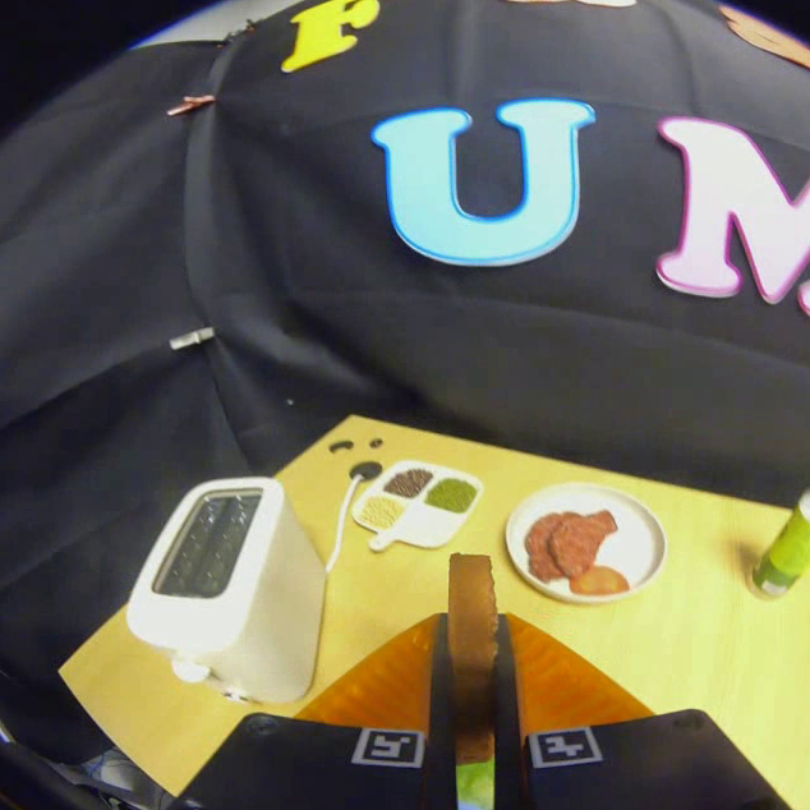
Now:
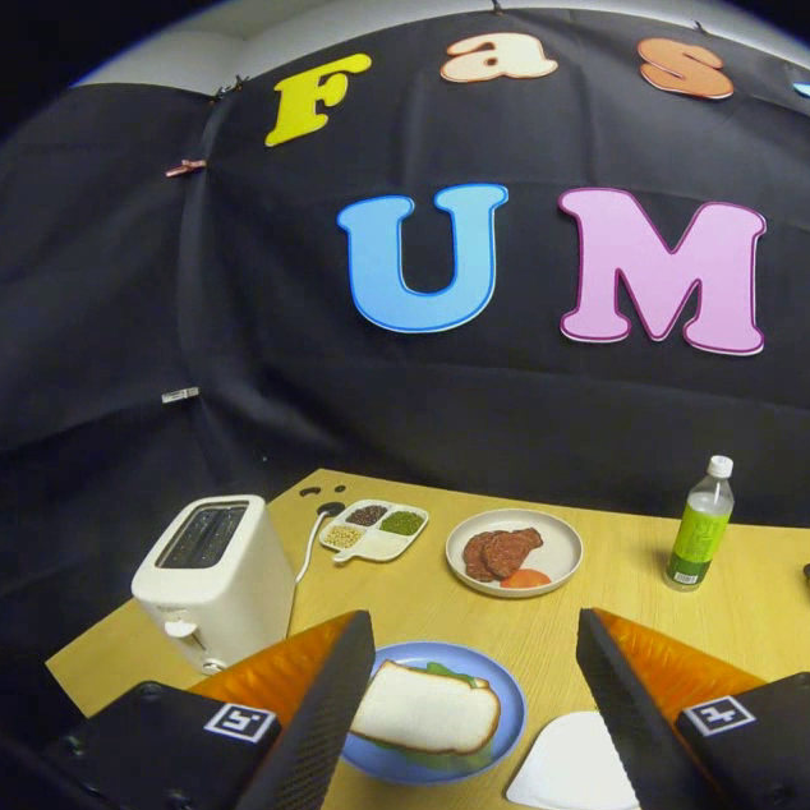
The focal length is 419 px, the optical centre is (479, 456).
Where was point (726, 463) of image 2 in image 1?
out of view
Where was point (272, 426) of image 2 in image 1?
[299, 367]
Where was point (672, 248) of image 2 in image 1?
[793, 199]
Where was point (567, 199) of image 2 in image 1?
[669, 127]
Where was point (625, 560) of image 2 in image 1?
[708, 557]
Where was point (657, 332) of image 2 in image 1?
[770, 292]
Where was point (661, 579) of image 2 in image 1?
[745, 585]
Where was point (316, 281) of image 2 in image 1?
[347, 208]
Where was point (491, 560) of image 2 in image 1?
[560, 554]
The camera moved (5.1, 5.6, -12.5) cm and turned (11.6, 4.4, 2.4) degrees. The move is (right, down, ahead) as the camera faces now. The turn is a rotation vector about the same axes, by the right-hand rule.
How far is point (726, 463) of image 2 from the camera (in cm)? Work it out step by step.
Match in image 1: out of view, so can't triangulate
Estimated depth ≈ 42.7 cm
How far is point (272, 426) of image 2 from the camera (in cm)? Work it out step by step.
Match in image 1: (299, 367)
Lens distortion: too large to triangulate
Estimated depth ≈ 93.7 cm
